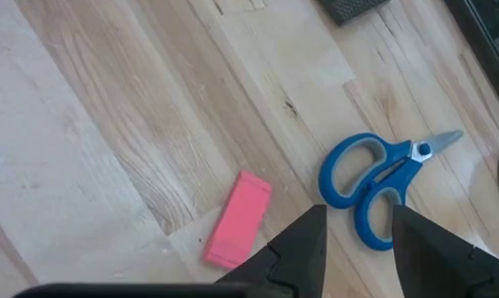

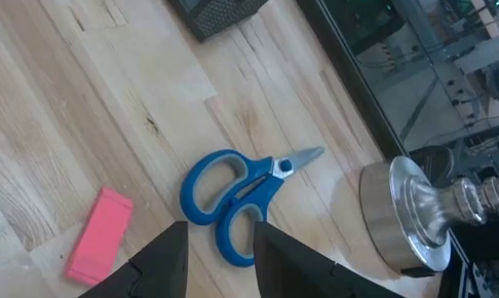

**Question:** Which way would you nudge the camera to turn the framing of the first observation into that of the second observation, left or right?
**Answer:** right

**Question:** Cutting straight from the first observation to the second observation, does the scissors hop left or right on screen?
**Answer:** left

